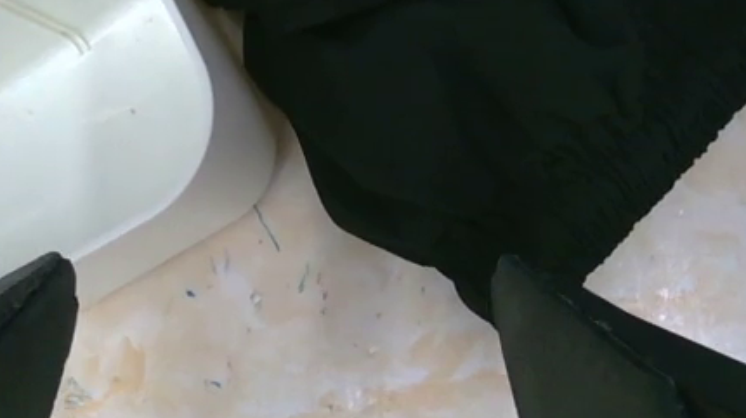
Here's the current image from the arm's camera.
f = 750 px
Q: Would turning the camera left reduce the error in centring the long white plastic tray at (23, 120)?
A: yes
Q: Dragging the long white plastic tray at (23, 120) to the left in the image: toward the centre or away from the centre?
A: away from the centre
